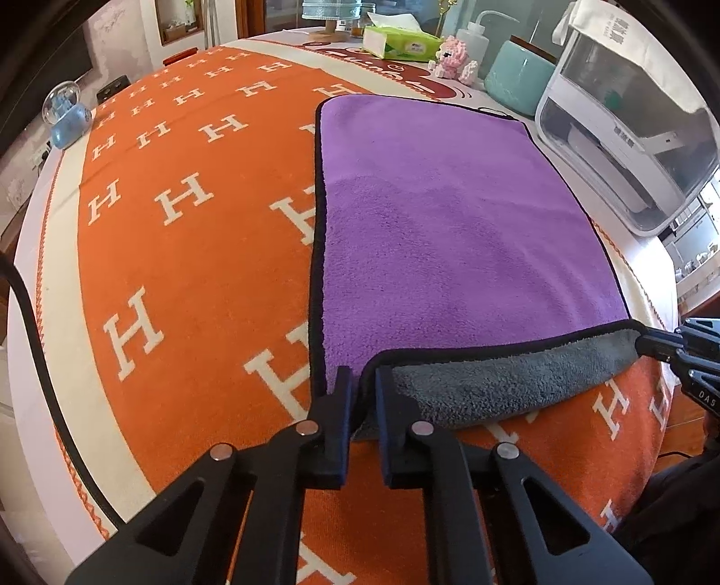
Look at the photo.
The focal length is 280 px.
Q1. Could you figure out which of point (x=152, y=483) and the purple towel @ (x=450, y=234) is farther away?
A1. The purple towel @ (x=450, y=234).

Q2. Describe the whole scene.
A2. A gripper with dark jaws is at the edge of a purple towel with black trim, and another gripper is at the towel's right corner. The near end of the towel is folded over to show its grey side, and it lies on an orange and cream table covering. Toward the back of the table are a tissue pack, a pink figurine, a teal container and a clear plastic box with a white cover.

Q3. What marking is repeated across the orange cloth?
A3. Cream-colored letter H

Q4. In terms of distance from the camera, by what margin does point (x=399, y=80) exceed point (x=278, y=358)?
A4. 17.0cm.

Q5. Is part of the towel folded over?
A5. Yes, the near end of the towel is folded over.

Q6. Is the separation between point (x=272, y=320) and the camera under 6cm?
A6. No.

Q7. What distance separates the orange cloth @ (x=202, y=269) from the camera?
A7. 15.6cm.

